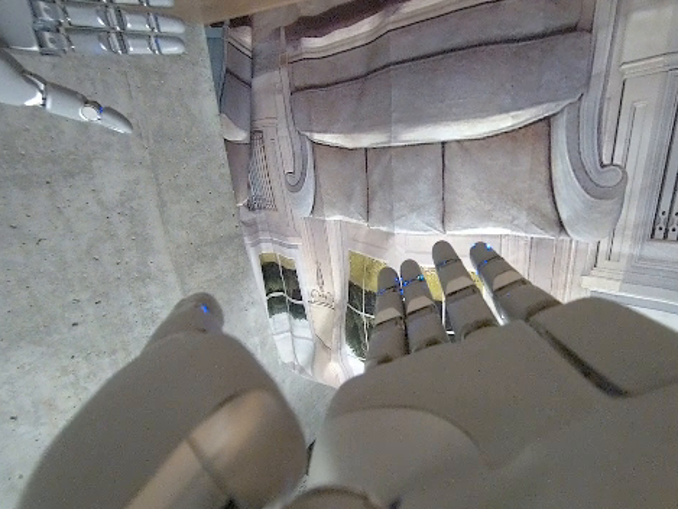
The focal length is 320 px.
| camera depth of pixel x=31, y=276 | 70.8 centimeters |
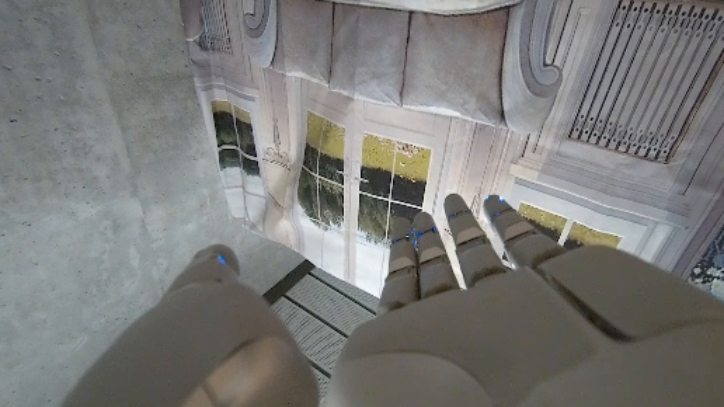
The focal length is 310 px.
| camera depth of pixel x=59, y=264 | 88.4 centimeters |
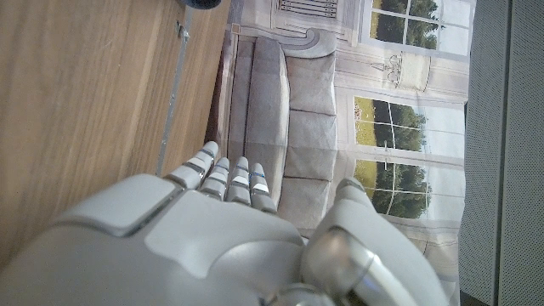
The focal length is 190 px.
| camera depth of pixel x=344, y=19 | 61.5 centimeters |
